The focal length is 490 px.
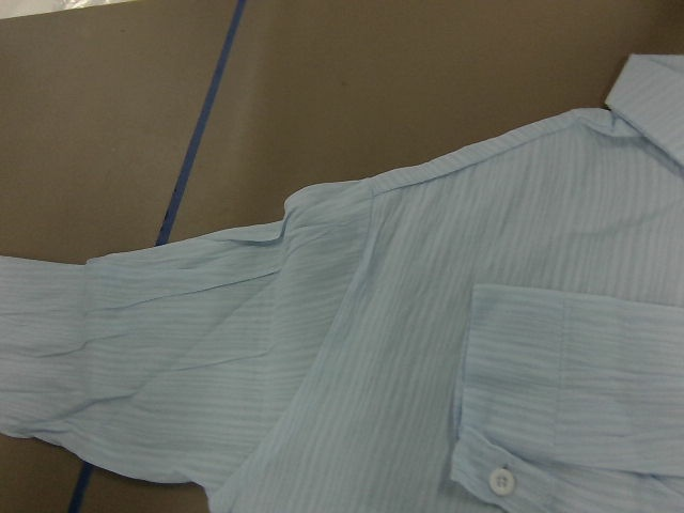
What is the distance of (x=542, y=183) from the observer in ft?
0.993

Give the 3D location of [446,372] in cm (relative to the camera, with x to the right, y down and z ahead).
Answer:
(5.8, 6.6, 27.9)

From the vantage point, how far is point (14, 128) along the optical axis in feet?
1.599

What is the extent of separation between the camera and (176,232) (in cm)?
37.7

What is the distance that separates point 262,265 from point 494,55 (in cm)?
22.0

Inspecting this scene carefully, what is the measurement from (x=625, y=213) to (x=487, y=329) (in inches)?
4.04

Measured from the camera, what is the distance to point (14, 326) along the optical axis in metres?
0.390

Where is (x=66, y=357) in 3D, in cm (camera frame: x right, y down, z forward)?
(-20.3, 7.5, 36.3)

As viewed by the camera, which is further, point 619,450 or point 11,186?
point 11,186

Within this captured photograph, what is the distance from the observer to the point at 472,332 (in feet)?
0.926

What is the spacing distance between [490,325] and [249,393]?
0.153 metres

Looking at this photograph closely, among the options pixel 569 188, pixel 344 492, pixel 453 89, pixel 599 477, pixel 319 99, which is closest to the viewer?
pixel 599 477

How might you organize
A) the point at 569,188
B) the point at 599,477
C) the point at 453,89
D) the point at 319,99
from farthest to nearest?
1. the point at 319,99
2. the point at 453,89
3. the point at 569,188
4. the point at 599,477

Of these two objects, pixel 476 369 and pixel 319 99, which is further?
pixel 319 99

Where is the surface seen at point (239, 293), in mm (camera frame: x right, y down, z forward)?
(-71, 26, 340)

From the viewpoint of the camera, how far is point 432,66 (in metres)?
0.360

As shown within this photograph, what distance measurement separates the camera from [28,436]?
35.0 cm

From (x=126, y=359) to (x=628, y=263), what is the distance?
0.324 meters

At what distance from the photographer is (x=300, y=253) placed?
334 mm

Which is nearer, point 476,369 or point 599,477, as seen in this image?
point 599,477

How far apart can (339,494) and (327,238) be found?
0.155 m

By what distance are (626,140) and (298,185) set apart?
213 mm

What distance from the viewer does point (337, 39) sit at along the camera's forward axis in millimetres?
399
